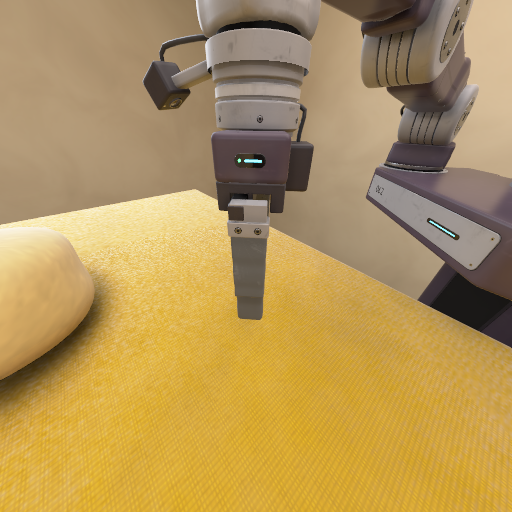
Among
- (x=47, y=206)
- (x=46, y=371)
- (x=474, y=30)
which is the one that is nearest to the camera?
(x=46, y=371)

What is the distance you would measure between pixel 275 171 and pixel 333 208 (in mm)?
1359

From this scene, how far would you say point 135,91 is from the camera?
4.550ft

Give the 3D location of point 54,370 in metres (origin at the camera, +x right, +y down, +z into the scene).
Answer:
(-0.232, 0.132, 0.217)

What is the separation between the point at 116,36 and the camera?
121.9 cm

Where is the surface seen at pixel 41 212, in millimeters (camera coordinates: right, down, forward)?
(-1532, -311, 1351)

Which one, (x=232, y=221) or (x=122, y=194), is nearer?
(x=232, y=221)

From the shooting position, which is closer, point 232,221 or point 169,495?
point 232,221

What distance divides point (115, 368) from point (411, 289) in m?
1.440

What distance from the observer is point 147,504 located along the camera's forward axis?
14.2cm

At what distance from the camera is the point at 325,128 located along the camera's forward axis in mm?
1183

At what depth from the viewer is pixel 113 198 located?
158.4 centimetres

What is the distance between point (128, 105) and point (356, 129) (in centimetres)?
159.3

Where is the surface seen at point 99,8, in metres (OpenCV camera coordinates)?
(-0.937, -1.482, 1.132)

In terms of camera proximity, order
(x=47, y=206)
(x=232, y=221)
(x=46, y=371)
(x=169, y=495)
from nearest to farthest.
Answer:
(x=232, y=221) → (x=169, y=495) → (x=46, y=371) → (x=47, y=206)

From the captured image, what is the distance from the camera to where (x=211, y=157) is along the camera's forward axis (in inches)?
77.33

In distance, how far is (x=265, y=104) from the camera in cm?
11.9

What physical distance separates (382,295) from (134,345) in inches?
15.10

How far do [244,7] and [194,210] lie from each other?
1.838 feet

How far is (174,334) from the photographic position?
25.7 cm

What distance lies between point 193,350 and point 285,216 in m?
1.588

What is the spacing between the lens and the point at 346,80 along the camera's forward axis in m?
1.015

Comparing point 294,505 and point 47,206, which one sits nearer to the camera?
point 294,505
